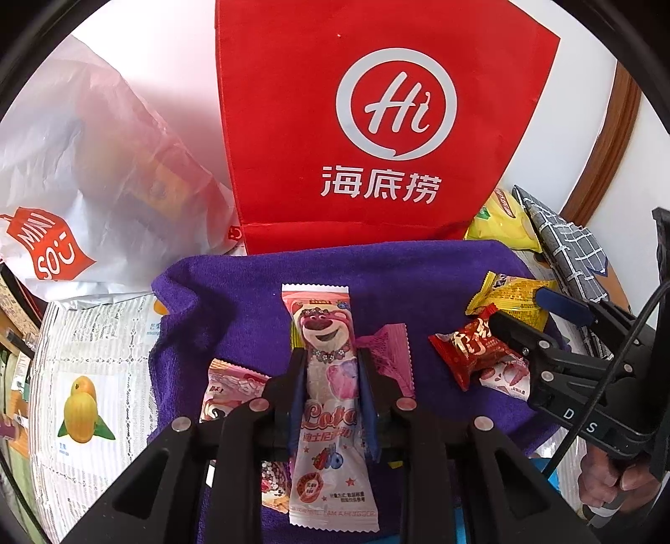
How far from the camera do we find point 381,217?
8.11 inches

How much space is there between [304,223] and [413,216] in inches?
3.68

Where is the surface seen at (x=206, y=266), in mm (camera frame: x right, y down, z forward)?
(-96, -18, 181)

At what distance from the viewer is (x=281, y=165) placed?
0.516ft

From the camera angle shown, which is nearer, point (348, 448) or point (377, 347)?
point (348, 448)

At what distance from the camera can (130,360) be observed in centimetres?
16.4

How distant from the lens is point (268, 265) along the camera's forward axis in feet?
0.643

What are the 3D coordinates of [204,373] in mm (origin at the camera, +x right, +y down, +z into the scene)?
(-87, 57, 156)

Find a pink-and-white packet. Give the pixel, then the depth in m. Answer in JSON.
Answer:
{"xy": [228, 389], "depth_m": 0.137}

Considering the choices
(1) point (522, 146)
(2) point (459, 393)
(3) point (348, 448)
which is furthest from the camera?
(1) point (522, 146)

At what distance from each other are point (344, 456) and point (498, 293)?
0.200m

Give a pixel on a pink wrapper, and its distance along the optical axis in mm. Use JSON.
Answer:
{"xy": [390, 352], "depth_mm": 172}

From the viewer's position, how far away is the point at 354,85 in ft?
0.380

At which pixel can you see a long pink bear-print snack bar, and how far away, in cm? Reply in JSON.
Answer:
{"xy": [329, 377], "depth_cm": 10.5}

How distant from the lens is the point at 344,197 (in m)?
0.187

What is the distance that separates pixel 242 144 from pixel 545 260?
42.7 cm

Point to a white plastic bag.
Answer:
[96,176]

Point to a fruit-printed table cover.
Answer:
[96,335]

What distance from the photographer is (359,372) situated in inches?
4.14

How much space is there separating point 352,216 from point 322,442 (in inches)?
6.56

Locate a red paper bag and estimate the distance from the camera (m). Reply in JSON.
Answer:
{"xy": [377, 126], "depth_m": 0.140}

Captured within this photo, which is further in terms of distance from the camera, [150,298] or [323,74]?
[150,298]

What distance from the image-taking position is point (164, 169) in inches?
5.74
